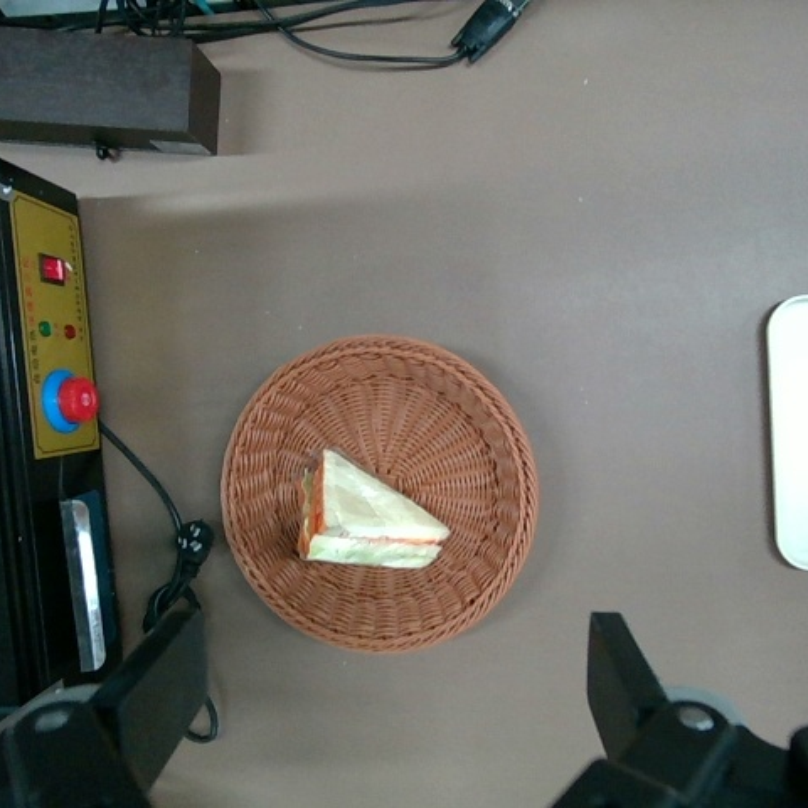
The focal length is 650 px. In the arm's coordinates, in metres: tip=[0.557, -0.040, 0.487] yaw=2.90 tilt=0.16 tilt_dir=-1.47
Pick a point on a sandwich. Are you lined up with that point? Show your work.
Sandwich: at (357, 520)
Going straight down, the gripper lands at: (462, 459)
Error right in the picture: about -0.085 m
Error up in the picture: about -0.043 m
Picture right, in the arm's axes = (cos(yaw), sin(yaw)) = (cos(2.90), sin(2.90)) = (-0.971, 0.239)
Picture up, in the arm's axes = (-sin(yaw), cos(yaw)) = (-0.239, -0.971)
Move = error right * picture right + error up * picture up = -0.085 * (-0.971, 0.239) + (-0.043) * (-0.239, -0.971) = (0.093, 0.021) m
Goal = tip + move = (0.557, -0.040) + (0.093, 0.021) = (0.650, -0.019) m
Length of the move = sqrt(0.093^2 + 0.021^2) = 0.095 m
Lined up (within 0.02 m)? 0.095 >= 0.02, so no
